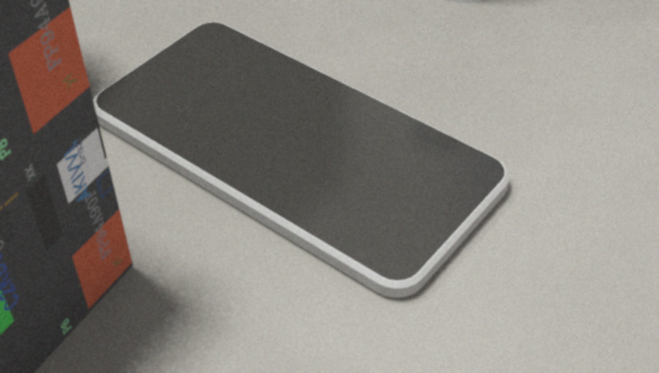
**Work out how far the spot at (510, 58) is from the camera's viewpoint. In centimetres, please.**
Around 39.5 centimeters.

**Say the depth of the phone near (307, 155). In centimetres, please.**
The camera is 34.1 centimeters from the phone near (307, 155).

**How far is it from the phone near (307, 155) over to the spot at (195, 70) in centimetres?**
My estimate is 6.9 centimeters.

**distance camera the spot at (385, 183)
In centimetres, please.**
Somewhere near 33.1 centimeters.

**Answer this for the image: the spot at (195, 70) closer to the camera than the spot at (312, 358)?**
No

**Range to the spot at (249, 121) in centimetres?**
It's roughly 35.4 centimeters from the lens.

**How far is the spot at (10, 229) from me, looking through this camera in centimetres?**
Roughly 24.9 centimeters.

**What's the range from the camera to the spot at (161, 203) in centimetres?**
33.5 centimeters, roughly.

